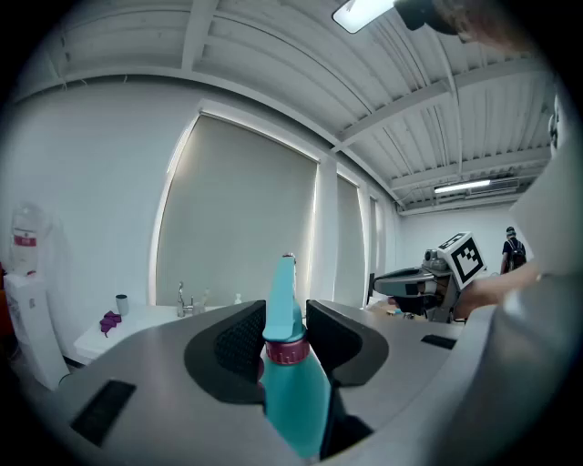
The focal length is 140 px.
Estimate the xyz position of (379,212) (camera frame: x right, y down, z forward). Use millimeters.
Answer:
(1760, -416, 2440)

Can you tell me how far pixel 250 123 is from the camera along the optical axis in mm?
1138

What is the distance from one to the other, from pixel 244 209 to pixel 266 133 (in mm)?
870

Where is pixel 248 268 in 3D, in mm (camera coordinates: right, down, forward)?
(-368, 310, 1145)

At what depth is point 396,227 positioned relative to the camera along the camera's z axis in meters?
2.879

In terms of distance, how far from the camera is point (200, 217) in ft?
3.122

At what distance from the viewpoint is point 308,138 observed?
1.415 meters

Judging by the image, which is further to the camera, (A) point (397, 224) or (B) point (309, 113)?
(A) point (397, 224)

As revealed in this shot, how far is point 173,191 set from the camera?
83.1cm

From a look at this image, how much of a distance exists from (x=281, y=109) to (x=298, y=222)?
1.207 metres

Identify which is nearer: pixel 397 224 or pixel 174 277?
pixel 174 277

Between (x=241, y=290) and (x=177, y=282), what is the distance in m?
0.524

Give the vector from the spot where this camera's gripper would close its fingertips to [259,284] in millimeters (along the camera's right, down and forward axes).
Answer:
(-294, 412, 1080)

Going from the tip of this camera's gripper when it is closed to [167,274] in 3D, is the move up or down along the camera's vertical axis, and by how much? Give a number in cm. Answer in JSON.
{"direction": "down", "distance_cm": 24.9}

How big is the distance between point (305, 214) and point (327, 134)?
0.992 metres

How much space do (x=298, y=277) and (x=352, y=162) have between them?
1.857m

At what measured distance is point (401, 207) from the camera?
297.3cm

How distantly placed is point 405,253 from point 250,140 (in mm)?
4057

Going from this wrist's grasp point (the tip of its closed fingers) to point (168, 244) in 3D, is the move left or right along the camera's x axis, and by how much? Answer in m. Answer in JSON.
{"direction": "left", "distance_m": 0.896}

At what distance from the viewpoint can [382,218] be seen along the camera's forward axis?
2399 millimetres

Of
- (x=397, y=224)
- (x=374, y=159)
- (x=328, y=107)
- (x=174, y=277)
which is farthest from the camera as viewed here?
(x=397, y=224)

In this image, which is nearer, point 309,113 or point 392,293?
point 392,293

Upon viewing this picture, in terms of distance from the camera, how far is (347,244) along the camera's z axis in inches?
74.79

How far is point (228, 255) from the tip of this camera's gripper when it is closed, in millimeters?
1087

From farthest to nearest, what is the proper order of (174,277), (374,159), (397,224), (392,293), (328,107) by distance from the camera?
1. (397,224)
2. (374,159)
3. (328,107)
4. (174,277)
5. (392,293)

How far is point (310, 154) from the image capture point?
1.563 meters

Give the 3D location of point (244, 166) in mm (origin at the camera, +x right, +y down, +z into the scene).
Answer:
(-424, -621, 1157)
